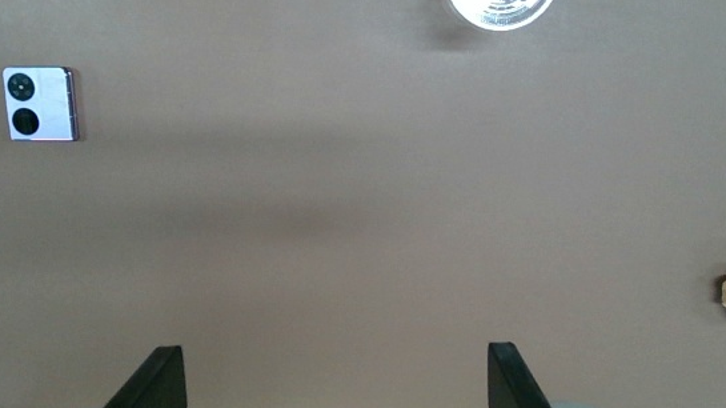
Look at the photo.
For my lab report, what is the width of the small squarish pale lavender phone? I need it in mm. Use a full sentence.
Side to side, the width of the small squarish pale lavender phone is about 79 mm.
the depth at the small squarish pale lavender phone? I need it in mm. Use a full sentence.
The z-distance from the camera to the small squarish pale lavender phone is 588 mm.
